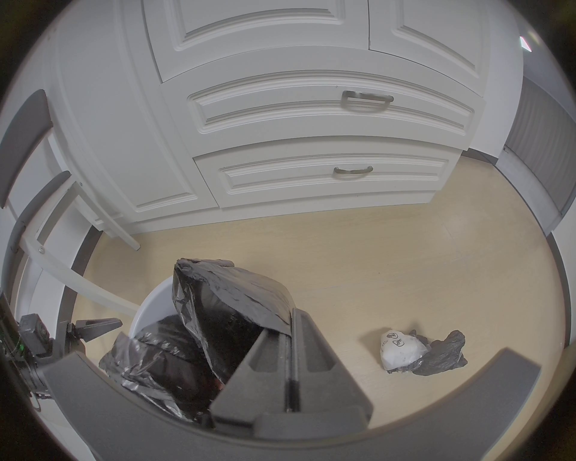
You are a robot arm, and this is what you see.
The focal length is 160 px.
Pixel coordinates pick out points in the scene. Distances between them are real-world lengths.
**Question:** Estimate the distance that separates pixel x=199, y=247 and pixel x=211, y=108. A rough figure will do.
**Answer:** Approx. 42 centimeters.

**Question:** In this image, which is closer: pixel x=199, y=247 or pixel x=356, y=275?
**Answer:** Pixel x=356, y=275.

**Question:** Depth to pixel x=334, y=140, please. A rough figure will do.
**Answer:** Approx. 31 centimeters.

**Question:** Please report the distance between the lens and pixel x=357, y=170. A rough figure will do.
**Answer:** Approx. 37 centimeters.

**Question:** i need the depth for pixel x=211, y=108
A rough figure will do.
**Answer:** Approx. 24 centimeters.

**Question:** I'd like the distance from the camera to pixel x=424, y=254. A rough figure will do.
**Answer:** Approx. 39 centimeters.

